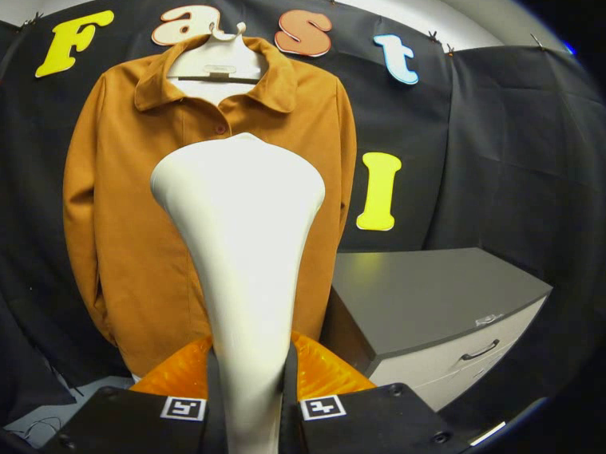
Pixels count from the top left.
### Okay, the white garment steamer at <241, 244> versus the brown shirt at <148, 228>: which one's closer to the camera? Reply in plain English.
The nearer one is the white garment steamer.

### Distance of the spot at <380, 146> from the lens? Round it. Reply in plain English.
I'd say 83 cm.

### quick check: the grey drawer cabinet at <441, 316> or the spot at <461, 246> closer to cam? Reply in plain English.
I'd say the grey drawer cabinet at <441, 316>.

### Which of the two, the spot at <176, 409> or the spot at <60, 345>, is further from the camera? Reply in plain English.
The spot at <60, 345> is more distant.

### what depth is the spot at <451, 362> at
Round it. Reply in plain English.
30 cm, roughly.

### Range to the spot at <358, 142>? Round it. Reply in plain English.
81 cm.

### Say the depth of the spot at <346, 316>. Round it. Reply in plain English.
That's 32 cm.

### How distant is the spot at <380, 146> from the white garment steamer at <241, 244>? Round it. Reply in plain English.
roughly 85 cm

